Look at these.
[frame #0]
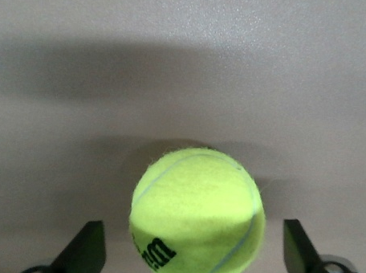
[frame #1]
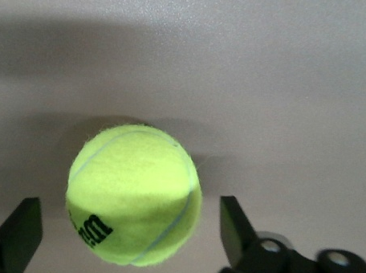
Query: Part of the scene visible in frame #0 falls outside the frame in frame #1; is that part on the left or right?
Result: Left
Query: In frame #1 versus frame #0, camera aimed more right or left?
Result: Right
